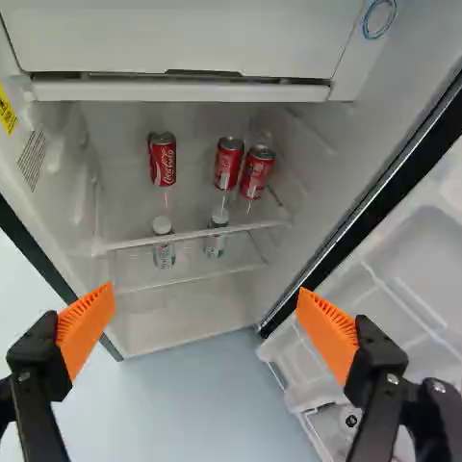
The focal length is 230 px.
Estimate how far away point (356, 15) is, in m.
0.23
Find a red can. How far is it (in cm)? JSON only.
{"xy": [230, 149], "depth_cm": 46.0}
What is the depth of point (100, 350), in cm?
62.5
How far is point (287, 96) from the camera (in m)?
0.29
